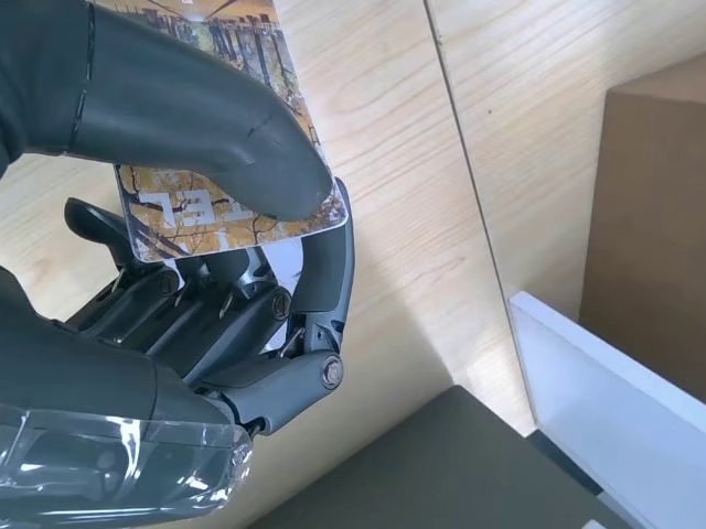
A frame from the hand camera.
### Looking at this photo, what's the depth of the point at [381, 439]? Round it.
The depth is 31 cm.

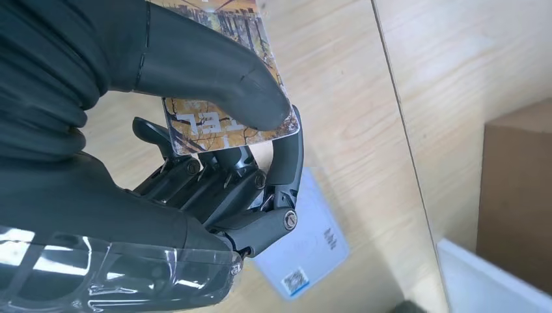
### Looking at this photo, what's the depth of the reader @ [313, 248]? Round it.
The depth is 26 cm.

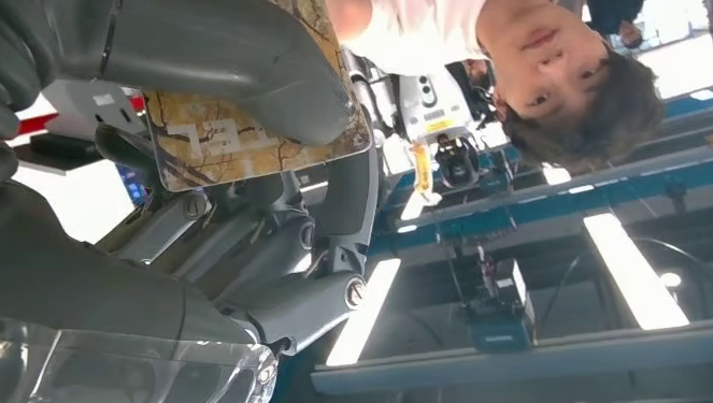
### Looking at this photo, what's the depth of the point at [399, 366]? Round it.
The depth is 235 cm.

